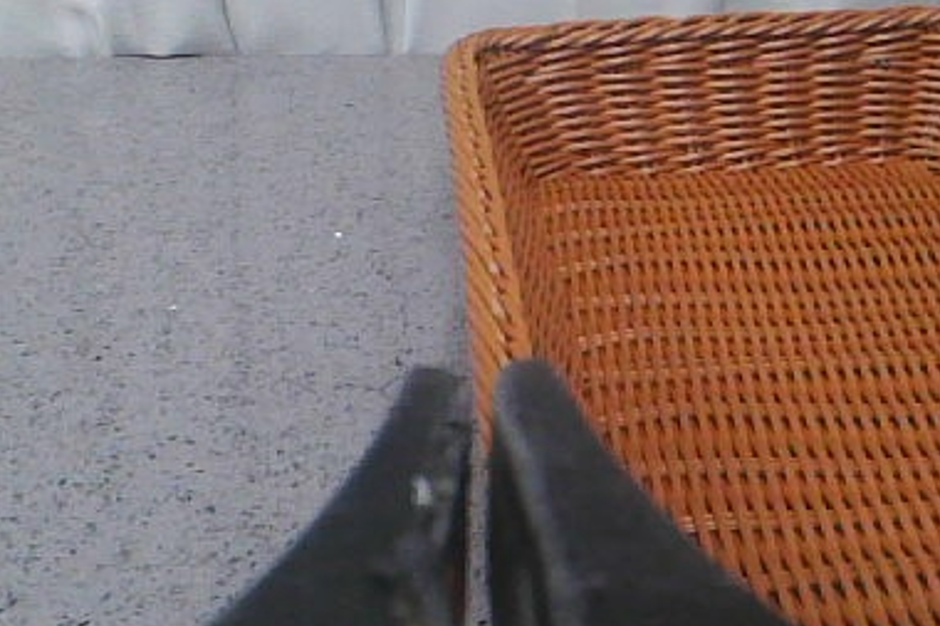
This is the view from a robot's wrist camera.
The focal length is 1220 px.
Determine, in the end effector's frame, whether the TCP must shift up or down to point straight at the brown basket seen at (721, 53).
Down.

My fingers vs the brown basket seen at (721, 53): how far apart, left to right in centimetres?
Right 10.7 cm.

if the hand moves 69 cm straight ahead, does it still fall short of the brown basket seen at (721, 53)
No.

